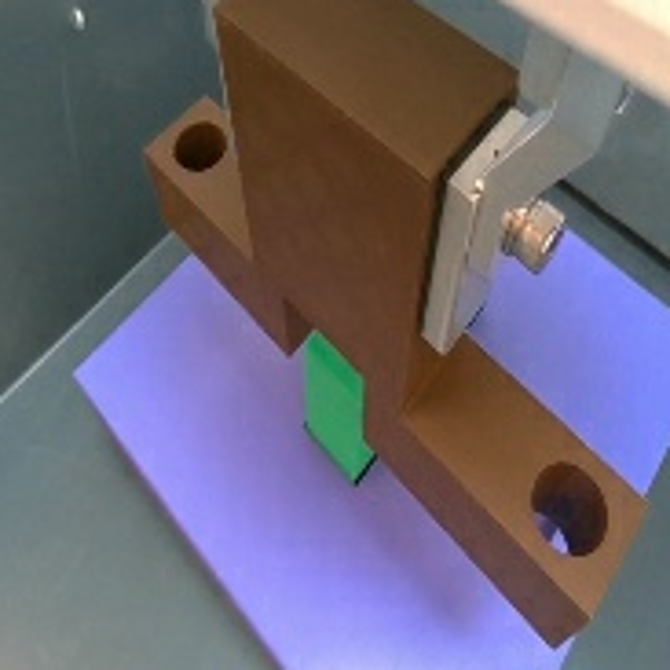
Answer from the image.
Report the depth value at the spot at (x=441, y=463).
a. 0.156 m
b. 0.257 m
a.
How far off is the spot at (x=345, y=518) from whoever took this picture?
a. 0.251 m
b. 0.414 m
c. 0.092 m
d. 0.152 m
a.
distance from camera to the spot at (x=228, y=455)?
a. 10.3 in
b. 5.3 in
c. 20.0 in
a.
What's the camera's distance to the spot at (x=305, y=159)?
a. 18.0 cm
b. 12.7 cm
b.
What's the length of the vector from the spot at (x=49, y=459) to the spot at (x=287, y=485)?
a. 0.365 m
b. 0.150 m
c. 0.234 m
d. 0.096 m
b.
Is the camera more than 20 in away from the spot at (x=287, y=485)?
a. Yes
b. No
b.
